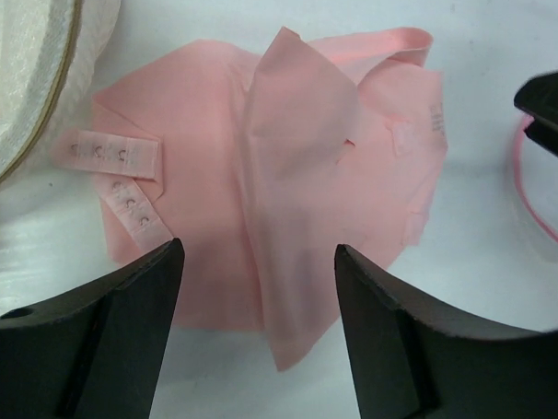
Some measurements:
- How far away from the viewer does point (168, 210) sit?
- approx. 19.0 cm
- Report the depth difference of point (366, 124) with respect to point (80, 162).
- approx. 2.9 cm
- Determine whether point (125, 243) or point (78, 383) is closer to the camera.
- point (78, 383)
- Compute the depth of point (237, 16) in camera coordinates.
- approx. 21.6 cm
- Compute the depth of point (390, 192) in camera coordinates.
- approx. 21.0 cm
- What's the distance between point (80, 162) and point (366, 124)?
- approx. 14.9 cm
